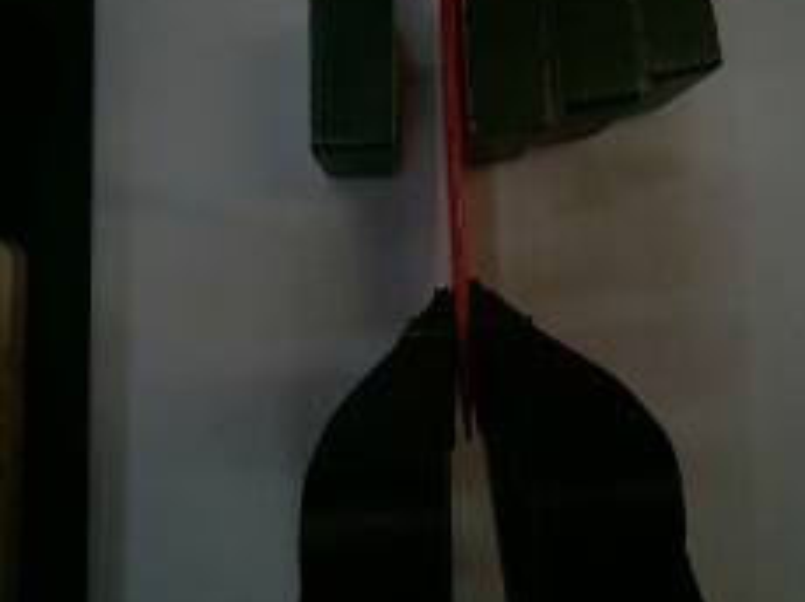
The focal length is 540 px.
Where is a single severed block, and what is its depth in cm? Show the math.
Location: (355, 61)
Edge pixels: (313, 68), (393, 68)
Apparent size = 393 - 313 = 80 px
Real size ≈ 1.8 cm
Distance = focal length * real size / apparent size = 540 * 1.8 / 80 = 12.2 cm
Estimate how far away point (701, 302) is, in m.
0.16
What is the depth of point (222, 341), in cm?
14.9
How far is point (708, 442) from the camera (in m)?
0.16
